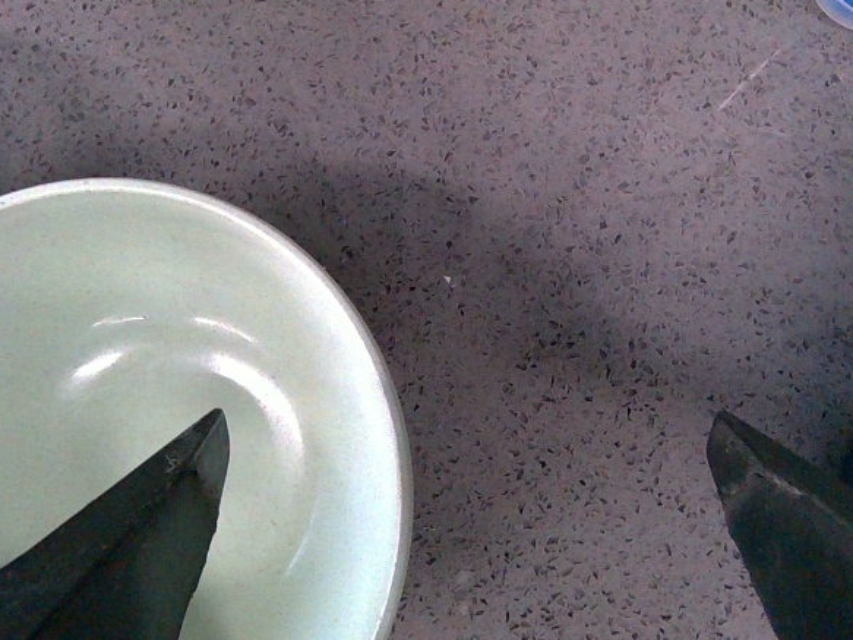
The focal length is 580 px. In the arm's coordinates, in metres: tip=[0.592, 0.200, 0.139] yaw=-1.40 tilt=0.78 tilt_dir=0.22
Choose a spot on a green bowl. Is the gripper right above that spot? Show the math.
Green bowl: at (113, 309)
Going straight down, the gripper lands at: (442, 436)
Error right in the picture ≈ -0.092 m
Error up in the picture ≈ 0.032 m
Picture right, in the arm's axes = (cos(yaw), sin(yaw)) = (cos(-1.40), sin(-1.40)) = (0.170, -0.985)
Picture up, in the arm's axes = (-sin(yaw), cos(yaw)) = (0.985, 0.170)
Move = error right * picture right + error up * picture up = -0.092 * (0.170, -0.985) + 0.032 * (0.985, 0.170) = (0.016, 0.096) m
Goal = tip + move = (0.592, 0.200) + (0.016, 0.096) = (0.608, 0.296) m
Length of the move = sqrt(0.016^2 + 0.096^2) = 0.097 m
Lined up (within 0.02 m)? 0.097 >= 0.02, so no
